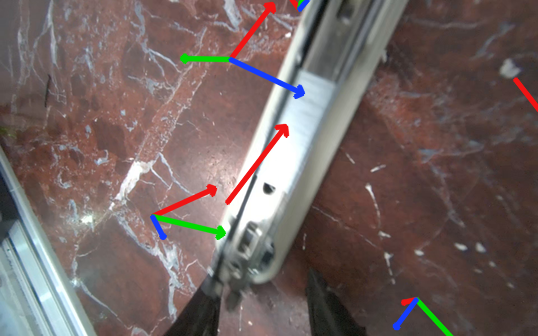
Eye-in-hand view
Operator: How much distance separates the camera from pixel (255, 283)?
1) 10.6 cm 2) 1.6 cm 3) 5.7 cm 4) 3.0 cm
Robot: 1)
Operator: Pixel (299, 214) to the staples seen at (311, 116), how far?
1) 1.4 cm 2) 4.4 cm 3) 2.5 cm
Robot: 2)
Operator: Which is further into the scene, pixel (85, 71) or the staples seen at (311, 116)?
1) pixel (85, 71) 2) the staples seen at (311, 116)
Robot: 1)
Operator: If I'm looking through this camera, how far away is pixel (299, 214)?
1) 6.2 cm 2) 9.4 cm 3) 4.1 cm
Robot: 2)
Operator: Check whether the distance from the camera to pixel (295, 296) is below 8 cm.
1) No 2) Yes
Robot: 1)
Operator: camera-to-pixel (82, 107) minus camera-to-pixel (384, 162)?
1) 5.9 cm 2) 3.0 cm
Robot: 1)
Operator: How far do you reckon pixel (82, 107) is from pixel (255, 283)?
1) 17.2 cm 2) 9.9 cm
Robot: 1)
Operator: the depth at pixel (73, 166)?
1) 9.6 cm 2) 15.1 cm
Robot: 2)
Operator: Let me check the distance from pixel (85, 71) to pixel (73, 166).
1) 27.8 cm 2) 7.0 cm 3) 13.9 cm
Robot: 2)
